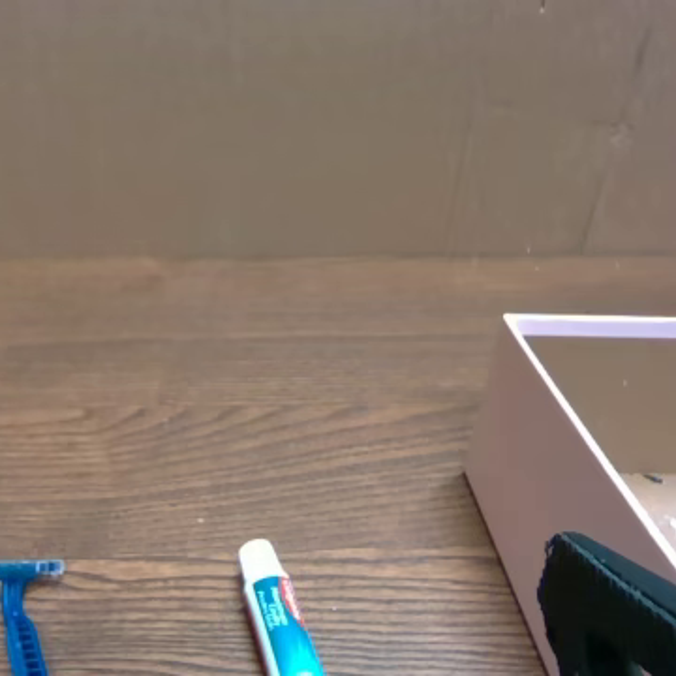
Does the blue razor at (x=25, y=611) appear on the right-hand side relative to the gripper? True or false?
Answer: false
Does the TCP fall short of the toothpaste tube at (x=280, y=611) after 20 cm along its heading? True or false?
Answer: false
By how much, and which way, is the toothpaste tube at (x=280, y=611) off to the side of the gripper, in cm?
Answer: 1.3 cm to the right
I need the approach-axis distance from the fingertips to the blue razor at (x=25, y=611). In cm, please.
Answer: 11.7 cm
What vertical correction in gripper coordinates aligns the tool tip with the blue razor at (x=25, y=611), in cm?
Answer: 15.4 cm down
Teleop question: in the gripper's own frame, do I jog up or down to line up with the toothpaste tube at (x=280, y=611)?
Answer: down
